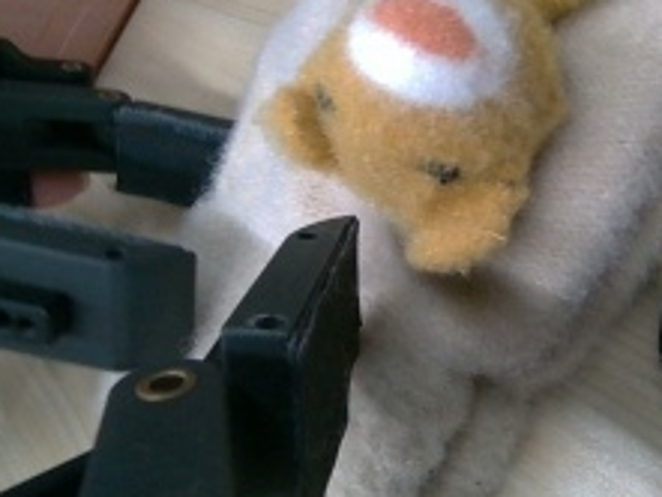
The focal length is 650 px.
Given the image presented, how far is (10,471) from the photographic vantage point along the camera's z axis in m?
0.232

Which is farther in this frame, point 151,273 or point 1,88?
point 1,88

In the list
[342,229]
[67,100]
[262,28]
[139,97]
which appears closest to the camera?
[342,229]

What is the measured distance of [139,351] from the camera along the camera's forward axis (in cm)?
10.7

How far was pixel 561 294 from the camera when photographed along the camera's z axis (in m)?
0.106

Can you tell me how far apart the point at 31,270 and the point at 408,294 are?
0.061 m

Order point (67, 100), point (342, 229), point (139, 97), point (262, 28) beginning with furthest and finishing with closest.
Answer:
point (139, 97) > point (262, 28) > point (67, 100) > point (342, 229)

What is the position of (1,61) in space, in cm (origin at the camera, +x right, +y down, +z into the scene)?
(-8.2, -4.8, 18.1)

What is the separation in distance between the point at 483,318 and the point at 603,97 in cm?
4.3

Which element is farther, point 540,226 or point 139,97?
point 139,97

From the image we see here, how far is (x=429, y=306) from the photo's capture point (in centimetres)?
11.4

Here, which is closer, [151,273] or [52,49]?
[151,273]

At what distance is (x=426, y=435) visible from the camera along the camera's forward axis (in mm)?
118

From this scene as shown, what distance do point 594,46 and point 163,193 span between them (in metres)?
0.112

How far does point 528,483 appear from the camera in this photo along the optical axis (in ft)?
0.379

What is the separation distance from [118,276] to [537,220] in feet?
0.228

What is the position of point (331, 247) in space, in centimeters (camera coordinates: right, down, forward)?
(0.0, 0.0, 9.2)

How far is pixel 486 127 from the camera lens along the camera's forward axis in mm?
98

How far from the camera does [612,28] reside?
10.6 centimetres

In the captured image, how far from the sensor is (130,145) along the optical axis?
0.168 m

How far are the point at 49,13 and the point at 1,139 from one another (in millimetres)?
93

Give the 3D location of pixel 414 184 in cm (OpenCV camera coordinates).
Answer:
(1.4, -1.0, 10.2)

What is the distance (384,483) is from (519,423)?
0.027 m
